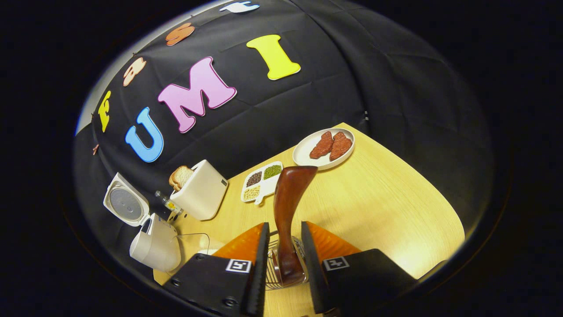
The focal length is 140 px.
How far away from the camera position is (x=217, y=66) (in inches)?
17.64

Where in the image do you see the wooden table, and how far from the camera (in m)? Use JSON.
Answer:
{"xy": [373, 211], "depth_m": 0.191}

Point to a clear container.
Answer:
(193, 241)

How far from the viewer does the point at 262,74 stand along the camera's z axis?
510 millimetres

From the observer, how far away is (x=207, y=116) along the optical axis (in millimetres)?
559

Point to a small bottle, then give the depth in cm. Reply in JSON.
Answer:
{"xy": [165, 203], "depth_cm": 51.9}

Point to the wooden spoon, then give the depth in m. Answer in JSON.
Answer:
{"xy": [288, 197], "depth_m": 0.129}

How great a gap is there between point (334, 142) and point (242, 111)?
0.425 metres

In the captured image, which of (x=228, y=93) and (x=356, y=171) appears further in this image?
(x=228, y=93)

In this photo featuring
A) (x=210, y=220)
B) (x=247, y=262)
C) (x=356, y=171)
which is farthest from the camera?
(x=210, y=220)

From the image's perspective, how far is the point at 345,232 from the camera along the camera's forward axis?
190mm

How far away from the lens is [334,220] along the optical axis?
0.728 feet

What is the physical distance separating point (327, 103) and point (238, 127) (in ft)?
1.473

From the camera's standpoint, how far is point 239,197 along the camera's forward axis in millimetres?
451

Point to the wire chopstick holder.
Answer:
[272, 273]

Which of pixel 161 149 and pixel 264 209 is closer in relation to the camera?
pixel 264 209

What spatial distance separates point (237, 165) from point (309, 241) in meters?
0.653

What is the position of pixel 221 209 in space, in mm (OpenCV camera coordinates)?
(-213, 190, 442)

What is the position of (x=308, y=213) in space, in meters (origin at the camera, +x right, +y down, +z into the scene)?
(0.055, 0.119, 0.267)

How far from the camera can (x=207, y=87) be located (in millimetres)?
491

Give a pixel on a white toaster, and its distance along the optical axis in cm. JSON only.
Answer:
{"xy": [200, 196], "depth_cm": 39.8}

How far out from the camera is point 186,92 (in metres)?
0.475

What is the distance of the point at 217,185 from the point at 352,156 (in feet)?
1.567
